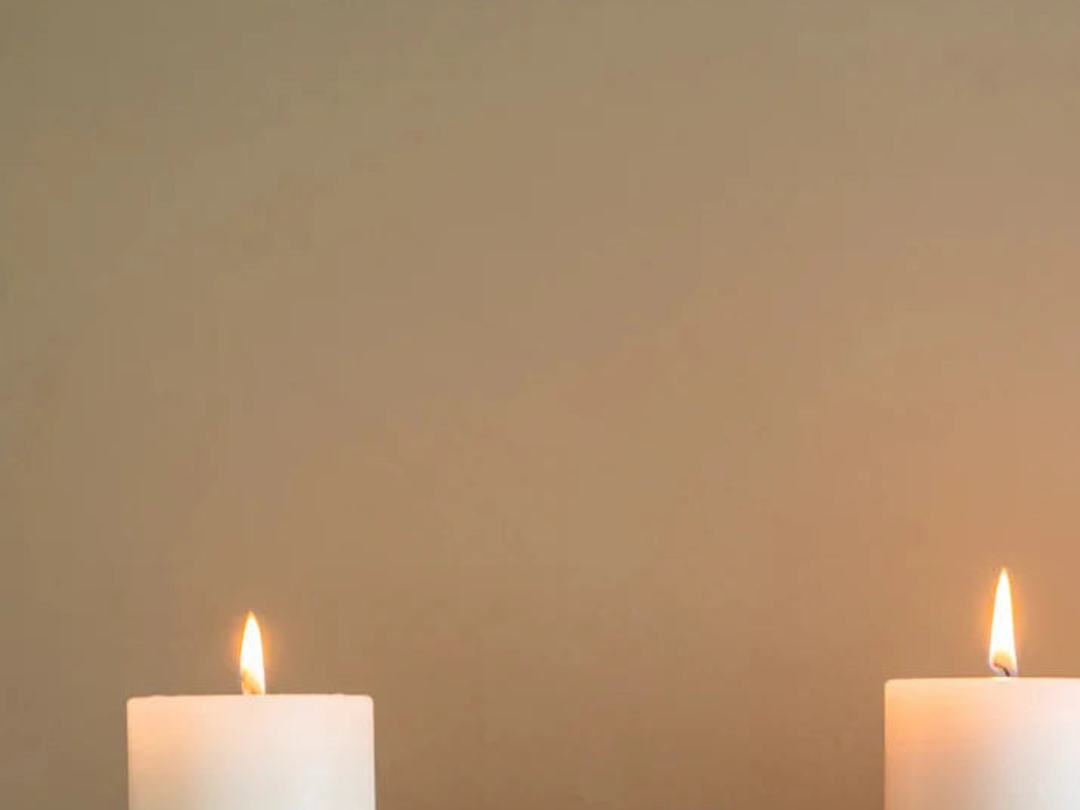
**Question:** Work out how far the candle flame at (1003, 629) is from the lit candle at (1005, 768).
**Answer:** Around 54 millimeters

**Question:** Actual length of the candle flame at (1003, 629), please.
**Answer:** Around 32 millimeters

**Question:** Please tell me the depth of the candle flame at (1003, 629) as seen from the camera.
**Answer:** Around 878 millimeters

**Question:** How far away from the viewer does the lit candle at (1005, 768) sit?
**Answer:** Around 841 millimeters

